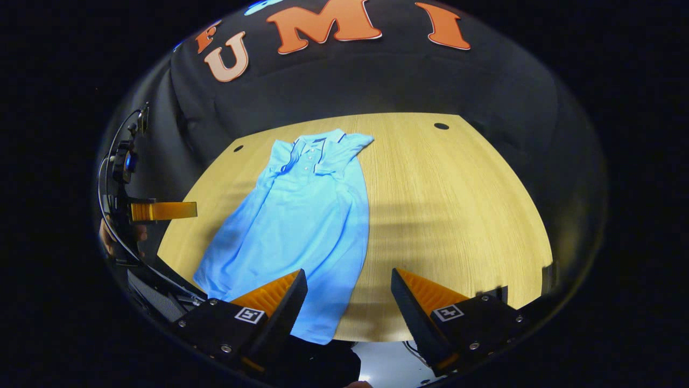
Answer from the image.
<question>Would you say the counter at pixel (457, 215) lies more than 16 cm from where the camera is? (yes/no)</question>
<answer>yes</answer>
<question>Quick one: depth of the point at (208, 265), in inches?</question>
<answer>Around 10.1 in.</answer>
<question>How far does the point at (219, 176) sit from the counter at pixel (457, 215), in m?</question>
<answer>I'd say 0.724 m.</answer>
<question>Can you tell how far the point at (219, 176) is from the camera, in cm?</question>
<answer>Approximately 51.3 cm.</answer>
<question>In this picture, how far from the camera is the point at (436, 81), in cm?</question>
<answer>Maybe 41.5 cm.</answer>
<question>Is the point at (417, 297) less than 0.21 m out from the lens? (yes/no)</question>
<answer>yes</answer>
